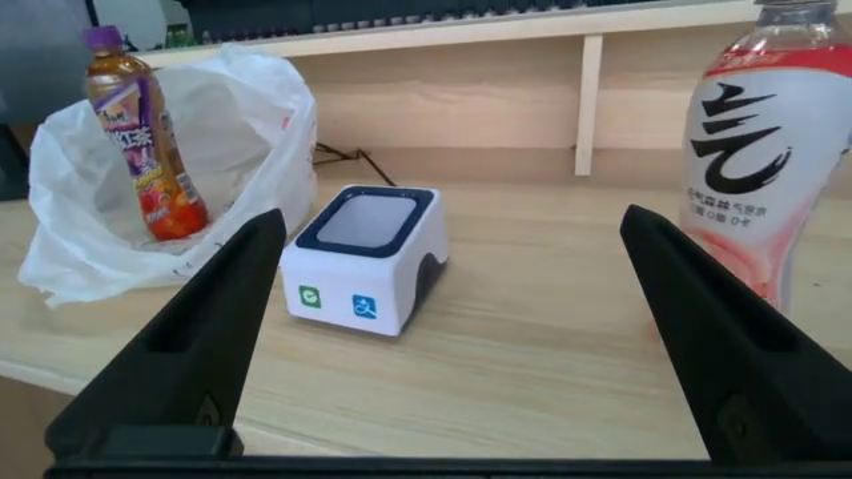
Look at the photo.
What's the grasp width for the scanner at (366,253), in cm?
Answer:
11.9 centimetres
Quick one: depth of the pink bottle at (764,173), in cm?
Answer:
19.8 centimetres
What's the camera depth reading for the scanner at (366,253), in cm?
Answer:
30.3 centimetres
